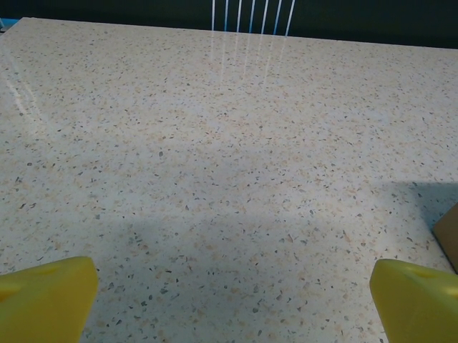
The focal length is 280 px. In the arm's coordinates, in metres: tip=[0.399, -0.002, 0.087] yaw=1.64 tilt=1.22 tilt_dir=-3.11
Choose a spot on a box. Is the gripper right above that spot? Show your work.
Box: at (450, 234)
Going straight down, the gripper lands at: (219, 330)
Error right in the image ≈ 0.150 m
Error up in the image ≈ 0.057 m
Image right, in the arm's axes = (cos(yaw), sin(yaw)) = (cos(1.64), sin(1.64)) = (-0.069, 0.998)
Image up, in the arm's axes = (-sin(yaw), cos(yaw)) = (-0.998, -0.069)
Move = error right × image right + error up × image up = 0.150 × (-0.069, 0.998) + 0.057 × (-0.998, -0.069) = (-0.067, 0.146) m
Target = tip + move = (0.399, -0.002) + (-0.067, 0.146) = (0.332, 0.144) m
Distance to move = √((-0.067)² + 0.146²) = 0.161 m
Lined up (within 0.02 m)? 0.161 ≥ 0.02, so no
